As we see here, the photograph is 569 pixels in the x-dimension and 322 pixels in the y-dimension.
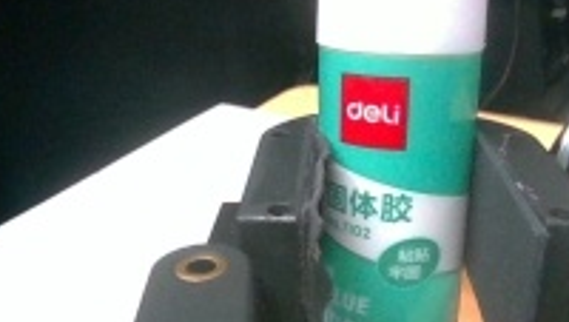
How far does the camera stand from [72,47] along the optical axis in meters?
0.912

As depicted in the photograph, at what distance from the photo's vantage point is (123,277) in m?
0.343

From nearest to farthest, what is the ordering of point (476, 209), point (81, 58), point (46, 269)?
point (476, 209), point (46, 269), point (81, 58)

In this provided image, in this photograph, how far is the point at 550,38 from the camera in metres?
1.528

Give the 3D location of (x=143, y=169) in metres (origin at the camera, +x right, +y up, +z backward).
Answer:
(-0.100, -0.006, -0.455)

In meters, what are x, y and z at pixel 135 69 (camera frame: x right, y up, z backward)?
(-0.236, 0.146, -1.002)

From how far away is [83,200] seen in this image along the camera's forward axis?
1.416ft

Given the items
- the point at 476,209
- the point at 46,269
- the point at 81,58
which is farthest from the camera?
the point at 81,58

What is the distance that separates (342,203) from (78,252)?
1.038 feet

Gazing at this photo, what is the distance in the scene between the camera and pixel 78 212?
1.369 ft

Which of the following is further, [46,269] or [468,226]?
[46,269]

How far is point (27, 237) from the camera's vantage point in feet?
1.322

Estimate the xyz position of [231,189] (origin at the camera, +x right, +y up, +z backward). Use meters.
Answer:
(-0.033, -0.018, -0.404)

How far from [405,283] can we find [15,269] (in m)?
0.337

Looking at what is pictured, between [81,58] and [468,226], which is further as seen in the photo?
[81,58]

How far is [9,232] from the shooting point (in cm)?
41.2

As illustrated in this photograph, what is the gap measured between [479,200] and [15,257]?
1.156 ft

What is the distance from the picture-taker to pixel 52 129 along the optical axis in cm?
90.1

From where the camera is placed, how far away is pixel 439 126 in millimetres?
82

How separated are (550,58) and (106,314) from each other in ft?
4.886
